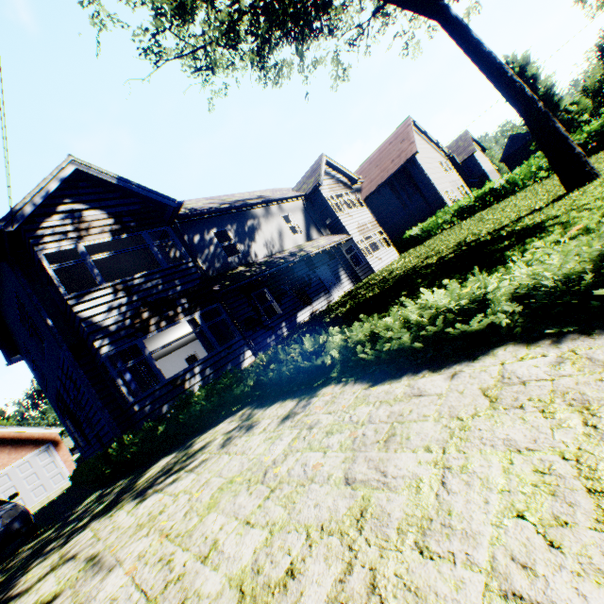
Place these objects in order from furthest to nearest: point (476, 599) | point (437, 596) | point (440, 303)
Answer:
point (440, 303)
point (437, 596)
point (476, 599)

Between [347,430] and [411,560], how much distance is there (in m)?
1.55

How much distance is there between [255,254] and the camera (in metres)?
15.2

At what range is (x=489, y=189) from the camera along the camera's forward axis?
69.9 feet

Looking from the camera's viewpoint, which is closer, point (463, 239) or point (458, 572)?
point (458, 572)

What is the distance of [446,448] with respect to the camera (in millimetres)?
2121

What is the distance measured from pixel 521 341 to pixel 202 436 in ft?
18.1

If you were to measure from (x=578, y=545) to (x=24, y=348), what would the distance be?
62.9ft

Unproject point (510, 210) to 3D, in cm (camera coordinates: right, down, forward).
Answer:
(868, -380, 1260)

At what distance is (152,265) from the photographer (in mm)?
20297

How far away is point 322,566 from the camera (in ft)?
5.81

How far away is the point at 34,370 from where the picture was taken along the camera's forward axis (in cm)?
1521

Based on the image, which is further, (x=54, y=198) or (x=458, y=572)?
(x=54, y=198)

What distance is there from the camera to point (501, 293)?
10.6ft

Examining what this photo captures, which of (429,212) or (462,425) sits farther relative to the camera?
(429,212)

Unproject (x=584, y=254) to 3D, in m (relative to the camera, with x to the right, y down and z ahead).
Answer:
(2.49, -0.42, 2.66)

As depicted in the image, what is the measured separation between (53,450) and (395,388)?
27.5m

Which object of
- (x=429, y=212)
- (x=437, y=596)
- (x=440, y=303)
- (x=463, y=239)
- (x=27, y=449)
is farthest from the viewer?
(x=429, y=212)

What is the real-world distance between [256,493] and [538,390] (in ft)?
8.39

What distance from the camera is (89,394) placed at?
28.9 ft

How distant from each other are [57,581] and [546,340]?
223 inches

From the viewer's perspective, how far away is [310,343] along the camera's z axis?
203 inches

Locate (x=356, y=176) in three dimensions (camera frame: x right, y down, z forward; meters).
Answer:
(4.00, -9.21, 22.23)
